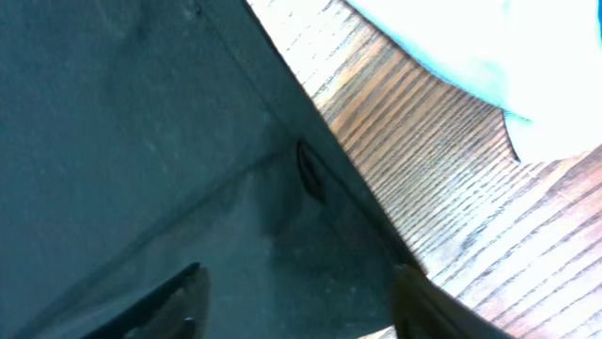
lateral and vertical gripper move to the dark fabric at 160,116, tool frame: Left by 7.1 centimetres; up by 3.1 centimetres.
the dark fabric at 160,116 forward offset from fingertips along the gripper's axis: 8.1 centimetres.
